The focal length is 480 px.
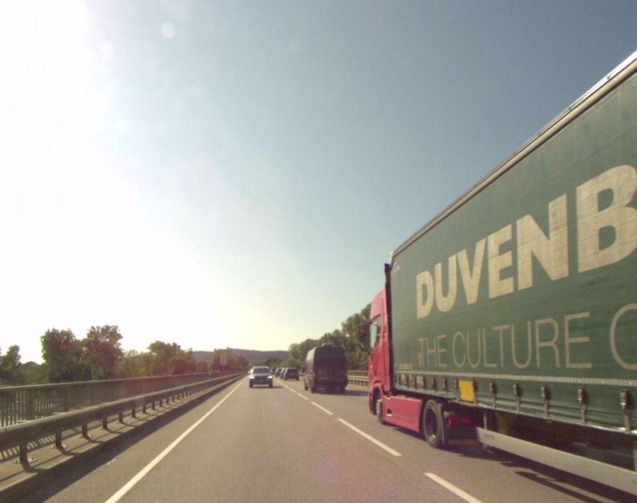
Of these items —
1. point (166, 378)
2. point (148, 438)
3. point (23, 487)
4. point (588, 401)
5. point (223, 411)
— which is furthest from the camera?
point (166, 378)

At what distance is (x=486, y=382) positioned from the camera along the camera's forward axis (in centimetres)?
672

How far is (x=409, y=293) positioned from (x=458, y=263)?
7.73 ft

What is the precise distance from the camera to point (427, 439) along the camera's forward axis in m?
8.77

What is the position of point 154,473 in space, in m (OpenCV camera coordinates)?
(-2.61, 3.49, 6.93)

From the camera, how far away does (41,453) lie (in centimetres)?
752

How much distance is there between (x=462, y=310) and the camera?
7564mm

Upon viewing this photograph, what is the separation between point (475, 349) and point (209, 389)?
27771 millimetres

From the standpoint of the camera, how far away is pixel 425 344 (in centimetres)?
898

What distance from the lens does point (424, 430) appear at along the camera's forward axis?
901 cm

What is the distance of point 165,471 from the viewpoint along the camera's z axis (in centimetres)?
712

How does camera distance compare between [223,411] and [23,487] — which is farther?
[223,411]

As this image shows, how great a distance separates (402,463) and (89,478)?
16.7ft

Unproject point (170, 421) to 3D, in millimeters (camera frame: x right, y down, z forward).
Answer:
(-4681, 5281, 14176)

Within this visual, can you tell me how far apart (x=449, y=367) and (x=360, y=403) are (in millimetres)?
13533

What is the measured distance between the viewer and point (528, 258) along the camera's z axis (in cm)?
601

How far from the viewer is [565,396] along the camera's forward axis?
5069 mm

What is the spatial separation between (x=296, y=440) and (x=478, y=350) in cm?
502

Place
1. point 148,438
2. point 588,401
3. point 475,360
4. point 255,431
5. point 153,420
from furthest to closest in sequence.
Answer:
point 153,420 → point 255,431 → point 148,438 → point 475,360 → point 588,401

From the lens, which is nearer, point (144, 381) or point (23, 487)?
point (23, 487)

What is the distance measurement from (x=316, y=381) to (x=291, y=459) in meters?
18.9

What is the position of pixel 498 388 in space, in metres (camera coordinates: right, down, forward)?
(2.37, 1.82, 6.53)

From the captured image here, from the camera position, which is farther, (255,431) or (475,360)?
(255,431)
